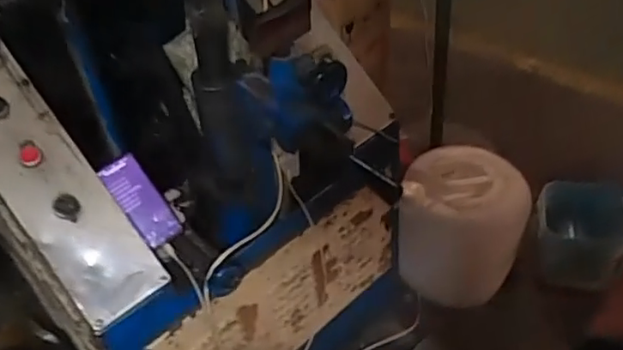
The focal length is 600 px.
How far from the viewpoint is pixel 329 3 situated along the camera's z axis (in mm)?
1347

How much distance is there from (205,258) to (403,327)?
0.701 meters

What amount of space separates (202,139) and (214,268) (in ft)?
1.267

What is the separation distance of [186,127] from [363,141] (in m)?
0.354

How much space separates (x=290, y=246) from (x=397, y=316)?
1.861ft

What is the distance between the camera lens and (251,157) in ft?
3.354

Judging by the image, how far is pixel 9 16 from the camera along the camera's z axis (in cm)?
81.3

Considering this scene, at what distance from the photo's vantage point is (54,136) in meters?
0.888

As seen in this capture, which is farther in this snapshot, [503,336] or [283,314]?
[503,336]

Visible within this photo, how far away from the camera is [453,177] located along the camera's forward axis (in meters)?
1.507

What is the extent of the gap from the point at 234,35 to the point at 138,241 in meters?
0.377

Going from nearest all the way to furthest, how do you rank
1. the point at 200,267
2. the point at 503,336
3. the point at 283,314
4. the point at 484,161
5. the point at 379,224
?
the point at 200,267 → the point at 283,314 → the point at 379,224 → the point at 503,336 → the point at 484,161

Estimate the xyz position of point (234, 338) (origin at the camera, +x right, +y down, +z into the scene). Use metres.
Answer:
(-0.136, 0.290, 1.054)

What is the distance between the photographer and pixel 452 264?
1460mm

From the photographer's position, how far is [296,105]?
73.8 centimetres

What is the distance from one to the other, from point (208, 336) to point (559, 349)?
2.753 ft

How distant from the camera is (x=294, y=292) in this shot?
3.687ft

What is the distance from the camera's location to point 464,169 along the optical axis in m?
1.524

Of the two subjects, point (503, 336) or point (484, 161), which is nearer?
point (503, 336)

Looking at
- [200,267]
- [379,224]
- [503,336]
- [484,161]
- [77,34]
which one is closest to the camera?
[77,34]

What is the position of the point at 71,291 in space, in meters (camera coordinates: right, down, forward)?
(-0.342, 0.166, 0.848)

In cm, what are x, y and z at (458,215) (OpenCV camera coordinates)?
(35.3, 9.8, 142.6)
